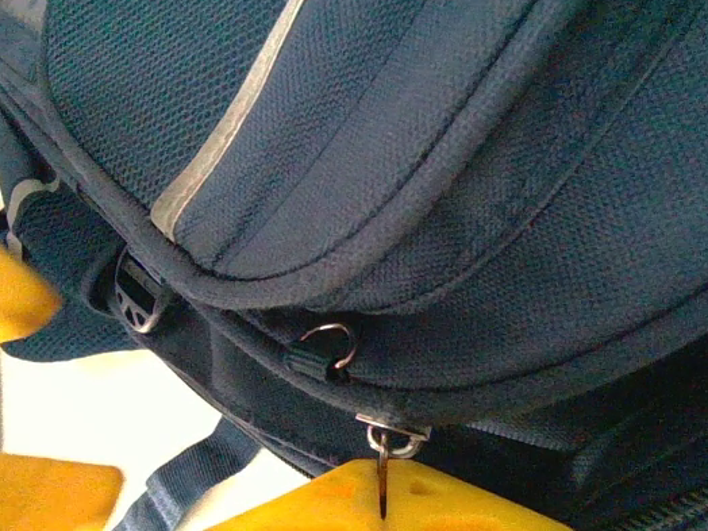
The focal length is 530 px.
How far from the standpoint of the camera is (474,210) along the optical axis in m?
0.075

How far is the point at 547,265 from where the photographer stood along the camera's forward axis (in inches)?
2.94

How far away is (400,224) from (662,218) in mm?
34

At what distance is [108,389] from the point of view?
267mm

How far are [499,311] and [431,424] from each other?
20mm

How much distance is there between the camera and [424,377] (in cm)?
8.2

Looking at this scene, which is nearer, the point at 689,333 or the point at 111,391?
the point at 689,333

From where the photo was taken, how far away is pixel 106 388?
0.881 ft

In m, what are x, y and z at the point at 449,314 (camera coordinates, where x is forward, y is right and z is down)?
(0.082, 0.015, 0.008)

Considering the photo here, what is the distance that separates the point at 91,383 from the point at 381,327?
239 mm

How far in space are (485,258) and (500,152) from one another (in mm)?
16

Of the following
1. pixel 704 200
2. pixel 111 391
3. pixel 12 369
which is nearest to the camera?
pixel 704 200

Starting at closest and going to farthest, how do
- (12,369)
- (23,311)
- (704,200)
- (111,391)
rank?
(704,200) → (23,311) → (111,391) → (12,369)

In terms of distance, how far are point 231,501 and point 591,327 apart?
0.604 ft

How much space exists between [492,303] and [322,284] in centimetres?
2.6

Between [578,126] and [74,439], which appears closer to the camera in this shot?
[578,126]

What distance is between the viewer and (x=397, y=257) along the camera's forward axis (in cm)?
8.0

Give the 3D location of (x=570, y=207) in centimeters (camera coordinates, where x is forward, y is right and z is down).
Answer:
(7.3, 3.0, -0.8)

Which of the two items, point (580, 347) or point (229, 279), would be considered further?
point (229, 279)

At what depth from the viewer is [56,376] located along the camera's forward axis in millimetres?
295

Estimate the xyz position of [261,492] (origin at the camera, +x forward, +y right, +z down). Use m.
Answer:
(0.204, -0.036, 0.088)

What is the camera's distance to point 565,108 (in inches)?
2.71

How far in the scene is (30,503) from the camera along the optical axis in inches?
4.53
